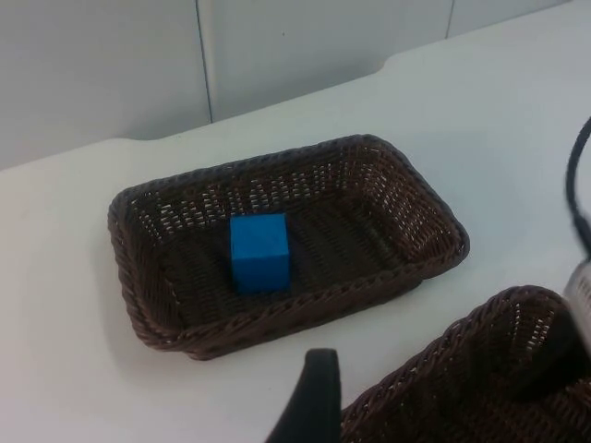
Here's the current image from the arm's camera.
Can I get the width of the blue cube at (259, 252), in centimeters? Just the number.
5.0
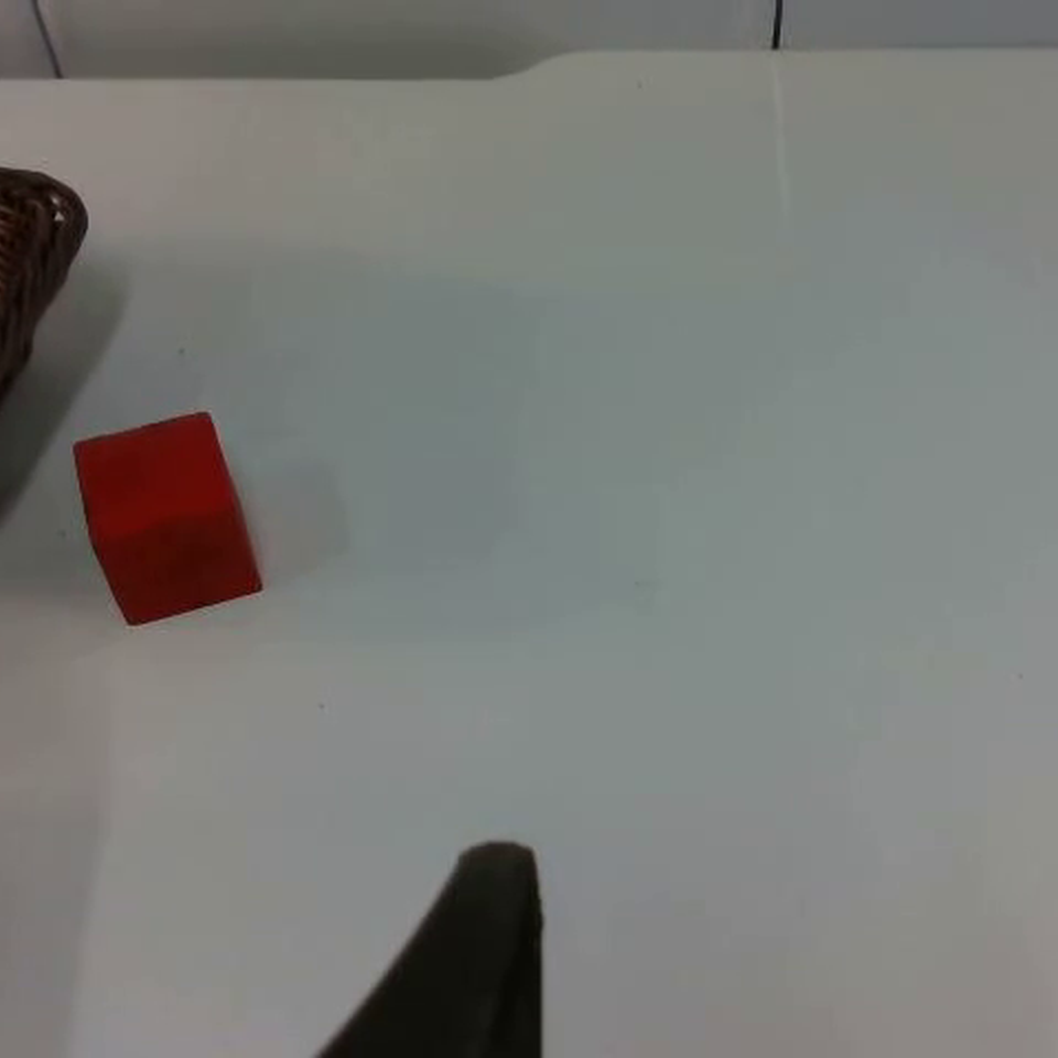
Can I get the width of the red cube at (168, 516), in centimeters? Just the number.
5.0
